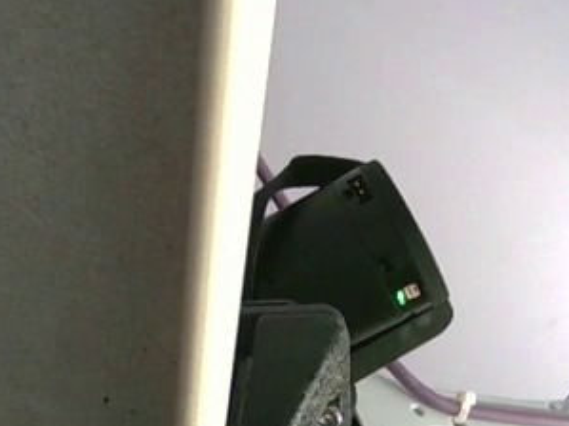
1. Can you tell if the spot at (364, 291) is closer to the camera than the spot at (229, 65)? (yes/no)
no
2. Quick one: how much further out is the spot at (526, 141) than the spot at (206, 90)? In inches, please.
around 28.1 inches
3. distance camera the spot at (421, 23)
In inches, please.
around 31.4 inches
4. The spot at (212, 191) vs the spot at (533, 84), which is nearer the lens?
the spot at (212, 191)
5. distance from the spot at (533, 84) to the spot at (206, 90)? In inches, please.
around 30.2 inches
